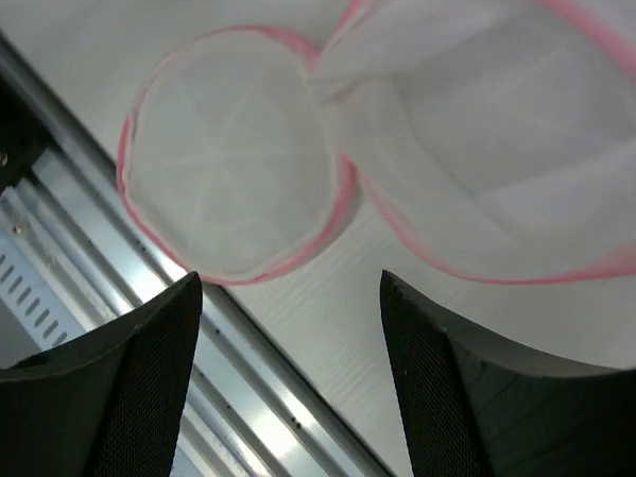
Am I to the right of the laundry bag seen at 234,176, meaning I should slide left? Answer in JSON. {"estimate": true}
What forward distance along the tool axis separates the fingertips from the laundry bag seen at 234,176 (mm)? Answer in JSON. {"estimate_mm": 114}
